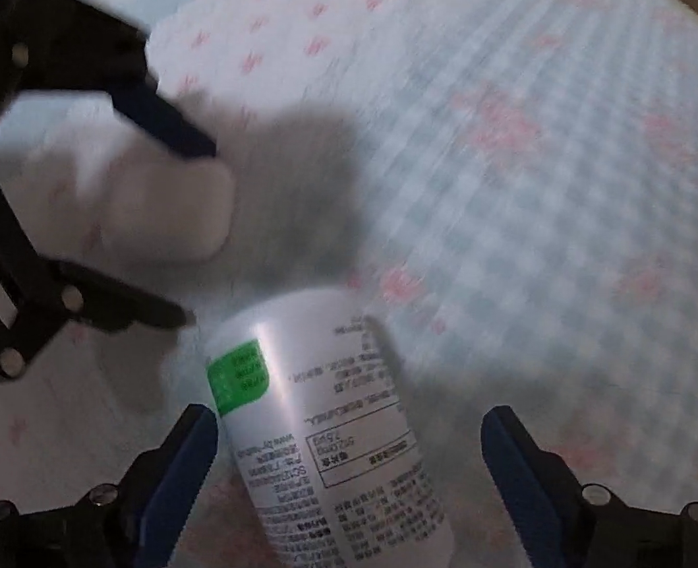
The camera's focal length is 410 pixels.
<question>Pixel (196, 72) and pixel (32, 482): which of them is farther from the lens?</question>
<answer>pixel (196, 72)</answer>
<question>Report the depth value at pixel (548, 16). Report lengths in cm. Number only.</question>
<answer>20.6</answer>
<question>Can you tell me which is farther away, pixel (283, 425) or pixel (292, 29)?</question>
<answer>pixel (292, 29)</answer>
<question>the depth at pixel (296, 112) (cm)? Number only.</question>
<answer>17.2</answer>
